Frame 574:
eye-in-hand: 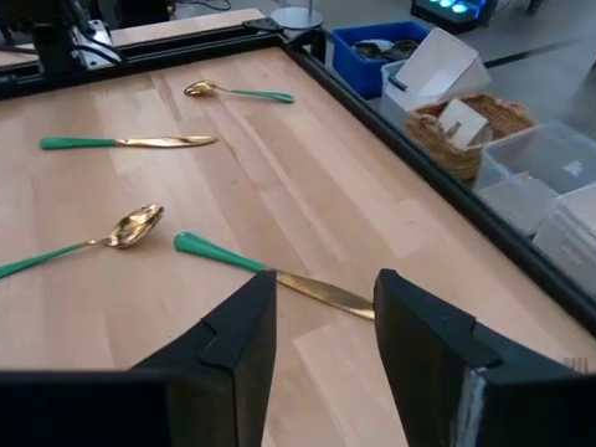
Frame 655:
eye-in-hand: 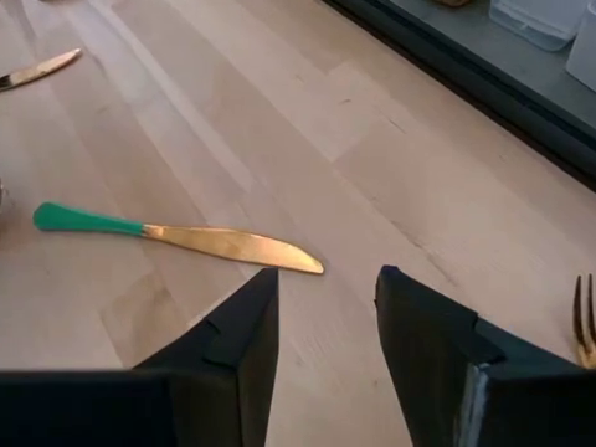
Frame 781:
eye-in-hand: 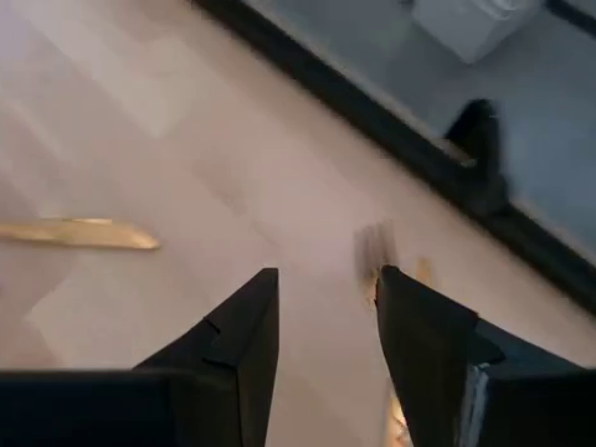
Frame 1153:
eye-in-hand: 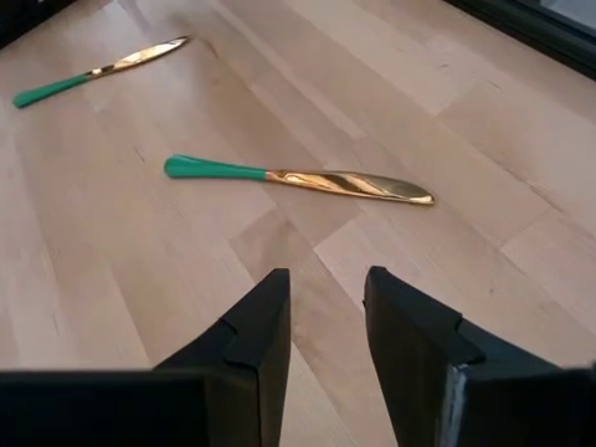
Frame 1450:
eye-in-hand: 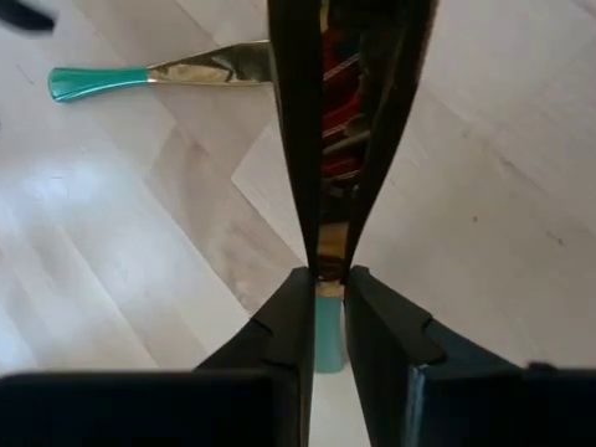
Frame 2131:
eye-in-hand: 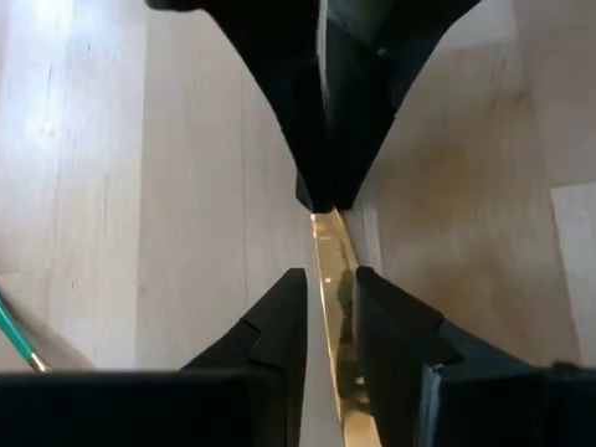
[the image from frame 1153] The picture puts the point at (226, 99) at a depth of 38.7 cm.
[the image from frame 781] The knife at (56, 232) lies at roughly 26.1 cm from the camera.
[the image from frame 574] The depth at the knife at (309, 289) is 37.9 cm.
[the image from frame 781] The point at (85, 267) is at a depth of 25.6 cm.
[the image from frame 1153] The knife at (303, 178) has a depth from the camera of 31.8 cm.
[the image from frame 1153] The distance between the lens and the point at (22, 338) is 31.8 cm.
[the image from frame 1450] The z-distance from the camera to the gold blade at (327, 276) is 10.1 cm.
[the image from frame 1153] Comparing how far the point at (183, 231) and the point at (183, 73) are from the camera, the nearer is the point at (183, 231).
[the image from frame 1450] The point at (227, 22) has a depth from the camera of 19.5 cm.
